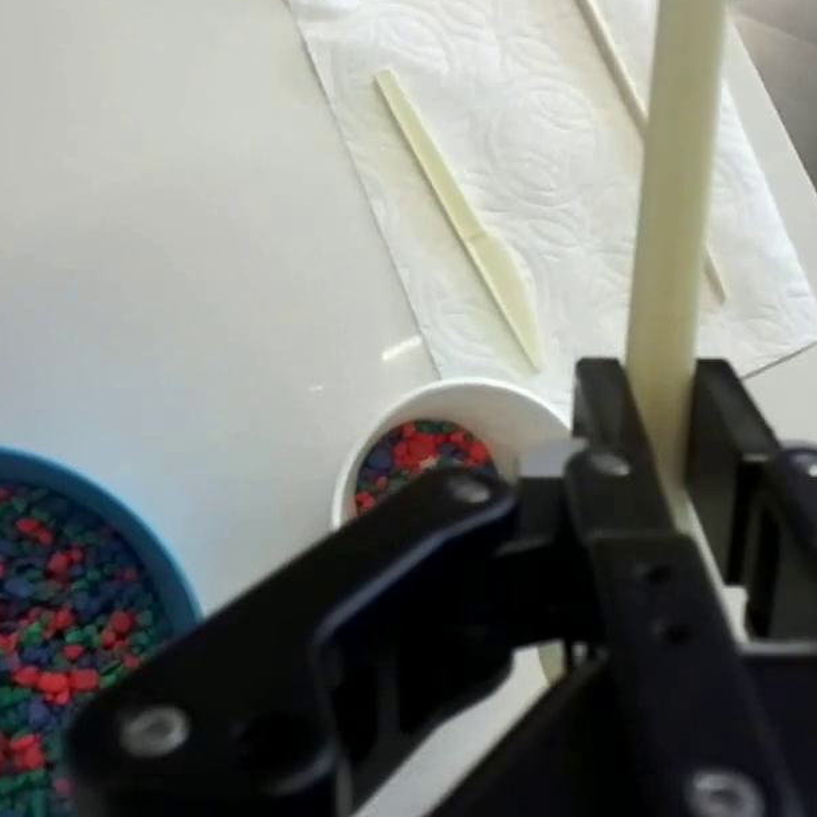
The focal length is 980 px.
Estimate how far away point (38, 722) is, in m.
0.35
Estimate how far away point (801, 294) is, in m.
0.47
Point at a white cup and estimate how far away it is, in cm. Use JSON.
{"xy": [484, 395], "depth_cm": 33.3}
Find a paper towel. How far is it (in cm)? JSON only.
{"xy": [531, 79], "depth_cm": 44.7}
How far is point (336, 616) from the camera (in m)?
0.10
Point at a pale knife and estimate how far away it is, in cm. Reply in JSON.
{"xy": [458, 207], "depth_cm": 43.6}
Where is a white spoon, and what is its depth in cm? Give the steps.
Position in the image: (682, 120)
Edge pixels: (640, 205), (709, 212)
Size in the image = sqrt((709 - 640)^2 + (212 - 205)^2) = 69 px
Physical size ≈ 1.1 cm
Distance = focal length * physical size / size in the image = 980 * 1.1 / 69 = 15.6 cm
